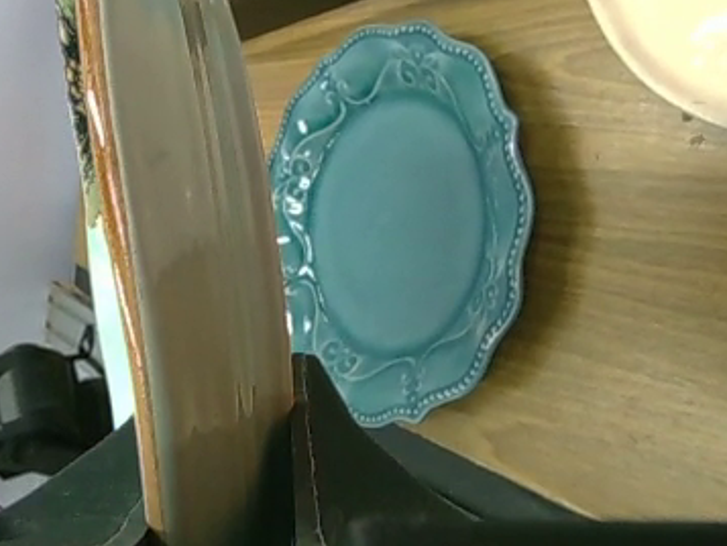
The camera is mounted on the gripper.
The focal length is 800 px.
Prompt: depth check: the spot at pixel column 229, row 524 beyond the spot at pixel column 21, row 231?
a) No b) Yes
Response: a

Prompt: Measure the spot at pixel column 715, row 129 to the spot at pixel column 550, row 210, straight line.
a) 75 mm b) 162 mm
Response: a

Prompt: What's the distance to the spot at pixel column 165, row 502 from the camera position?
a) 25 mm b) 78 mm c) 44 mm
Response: b

